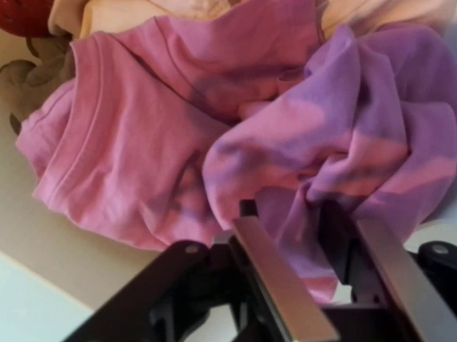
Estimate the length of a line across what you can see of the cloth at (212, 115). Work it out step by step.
Real size ≈ 17.7 cm
Opposite edges: (76, 75), (447, 186)
Size in pixels = √((447 − 76)² + (186 − 75)²) = 387 px
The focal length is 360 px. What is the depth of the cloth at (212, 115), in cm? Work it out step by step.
Distance = focal length × real size / size in pixels = 360 × 17.7 / 387 = 16.5 cm
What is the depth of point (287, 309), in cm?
8.2
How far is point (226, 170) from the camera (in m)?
0.152
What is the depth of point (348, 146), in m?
0.134
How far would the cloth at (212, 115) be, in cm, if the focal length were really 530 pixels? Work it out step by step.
Distance = focal length × real size / size in pixels = 530 × 17.7 / 387 = 24.2 cm
